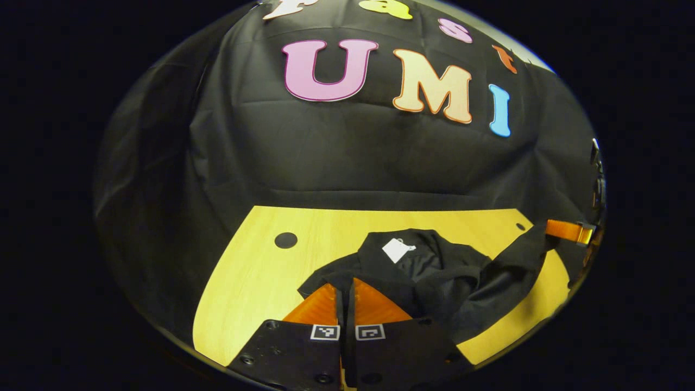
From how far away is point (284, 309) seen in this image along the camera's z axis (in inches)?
7.72

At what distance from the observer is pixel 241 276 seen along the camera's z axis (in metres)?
0.23

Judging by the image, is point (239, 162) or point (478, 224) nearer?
point (478, 224)

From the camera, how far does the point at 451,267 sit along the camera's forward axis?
27.6cm

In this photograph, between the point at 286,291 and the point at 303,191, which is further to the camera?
the point at 303,191

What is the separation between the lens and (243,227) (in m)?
0.35

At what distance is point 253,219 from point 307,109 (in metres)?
0.40

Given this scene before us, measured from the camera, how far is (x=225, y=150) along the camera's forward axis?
523mm

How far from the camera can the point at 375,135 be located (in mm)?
515

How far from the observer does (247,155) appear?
1.773 ft

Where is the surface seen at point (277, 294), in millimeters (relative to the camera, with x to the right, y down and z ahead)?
(-112, 176, 220)

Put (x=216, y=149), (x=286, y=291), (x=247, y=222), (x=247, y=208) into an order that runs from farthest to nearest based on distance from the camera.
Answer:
(x=247, y=208) → (x=216, y=149) → (x=247, y=222) → (x=286, y=291)

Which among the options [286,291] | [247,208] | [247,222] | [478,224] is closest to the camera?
[286,291]

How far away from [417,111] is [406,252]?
19.04 inches

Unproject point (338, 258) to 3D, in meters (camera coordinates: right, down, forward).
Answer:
(-0.017, 0.133, 0.313)

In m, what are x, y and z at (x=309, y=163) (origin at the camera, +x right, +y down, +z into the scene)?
(-0.127, -0.132, 0.562)

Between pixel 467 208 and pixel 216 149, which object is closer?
pixel 216 149

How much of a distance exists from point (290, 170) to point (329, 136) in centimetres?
19.3

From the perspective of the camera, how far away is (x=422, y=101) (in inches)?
17.44

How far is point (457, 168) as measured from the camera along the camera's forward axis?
0.60 meters

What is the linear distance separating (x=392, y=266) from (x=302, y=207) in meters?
0.47

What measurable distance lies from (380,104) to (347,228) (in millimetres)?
428

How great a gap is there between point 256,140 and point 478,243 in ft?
2.57
